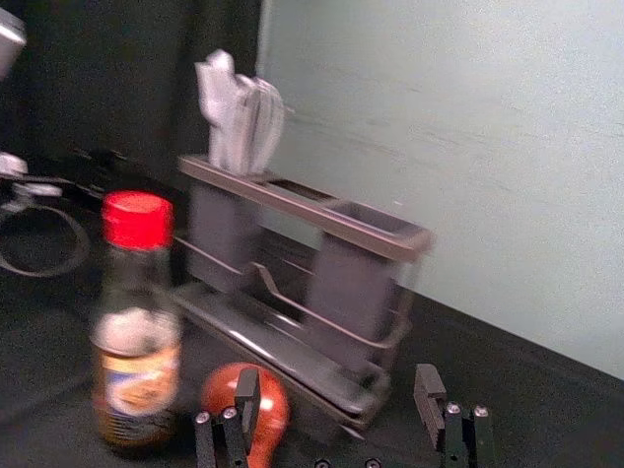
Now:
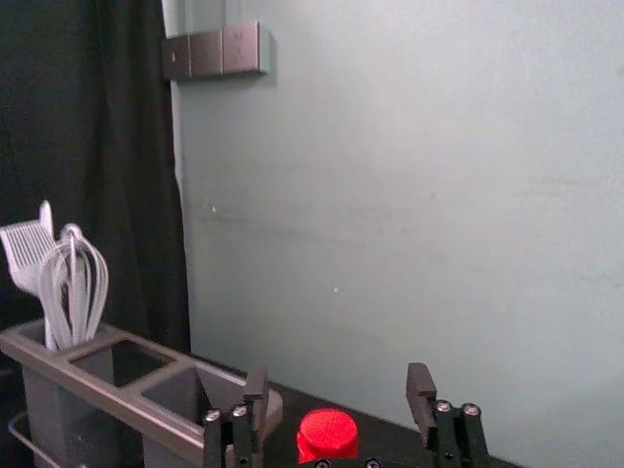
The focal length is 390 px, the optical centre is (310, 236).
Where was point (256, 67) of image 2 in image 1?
out of view
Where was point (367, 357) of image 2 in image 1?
[413, 269]
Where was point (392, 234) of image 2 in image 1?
[465, 158]
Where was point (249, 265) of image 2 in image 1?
[316, 169]
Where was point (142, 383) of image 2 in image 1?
[323, 203]
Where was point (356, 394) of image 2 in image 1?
hidden
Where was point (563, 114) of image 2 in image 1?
out of view
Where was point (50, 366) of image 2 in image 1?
[241, 183]
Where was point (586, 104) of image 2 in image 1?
out of view
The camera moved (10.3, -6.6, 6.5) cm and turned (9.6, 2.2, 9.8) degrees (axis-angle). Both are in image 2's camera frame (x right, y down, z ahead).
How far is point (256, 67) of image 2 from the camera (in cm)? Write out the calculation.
Same point in image 1: out of view, so can't triangulate
Depth ~ 75.0 cm
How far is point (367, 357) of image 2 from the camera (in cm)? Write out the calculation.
Same point in image 1: (413, 269)
Lens distortion: small
Without the rotation = (413, 269) rotated by (-9.6, -2.2, -9.8) degrees = (409, 318)
Disparity in x = 409 - 367 = 42 px
Pixels from centre = 409 - 310 = 99 px
Depth = (focal length * move right - pixels from centre * move ahead) / disparity = (390 * 10.3 - 99 * 6.5) / 42 = (4017 - 643.5) / 42 = 3373.5 / 42 = 80.3 cm
